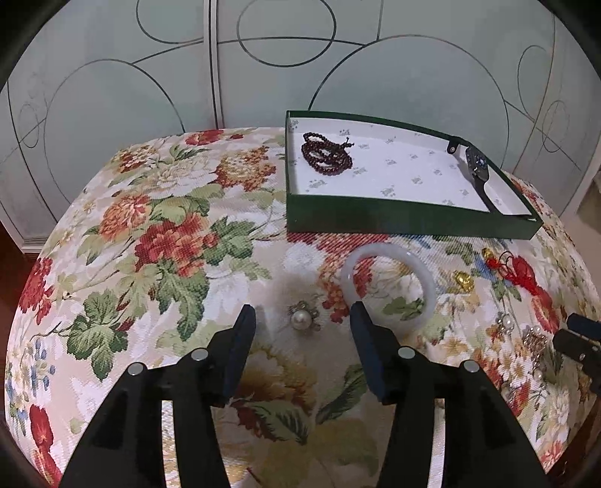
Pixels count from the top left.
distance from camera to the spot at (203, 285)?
5.5 inches

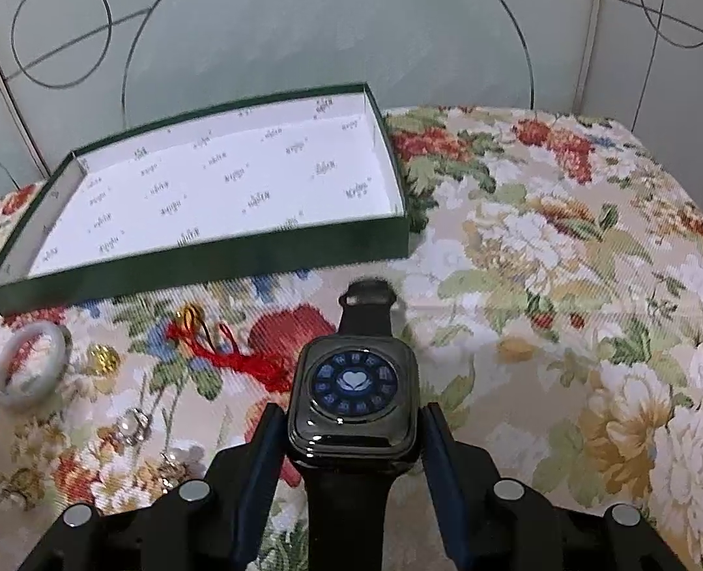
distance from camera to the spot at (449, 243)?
9.7 inches

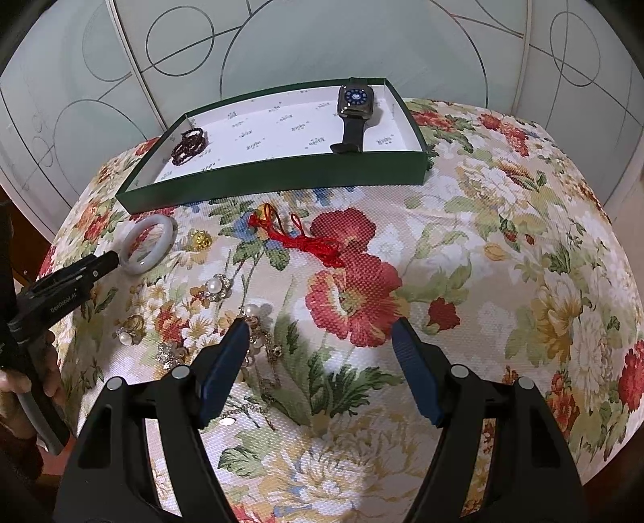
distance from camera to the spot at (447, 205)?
7.1 inches

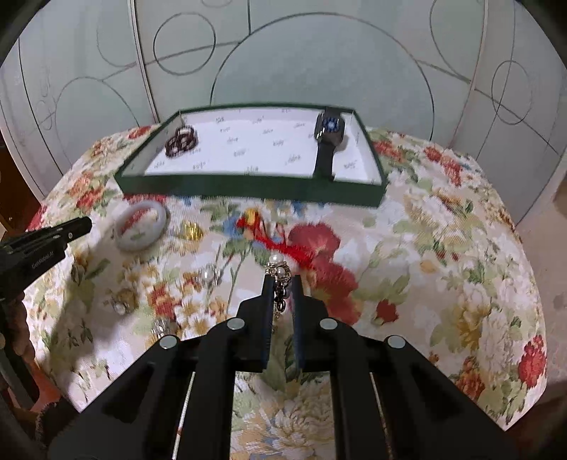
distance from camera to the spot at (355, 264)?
7.1 inches

